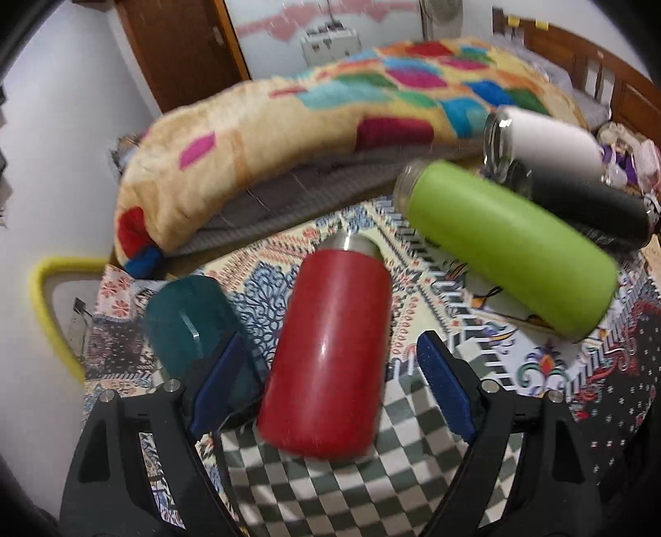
real distance the spot at 402,141 to the spot at 191,234: 0.424 metres
lens-to-spot at 493,84 distance: 0.489 metres
the spot at 402,141 distance from viewpoint: 0.394 metres
the spot at 373,184 camera distance: 0.491 metres
3D dist the spot at 493,84 to the spot at 147,114: 2.599 metres
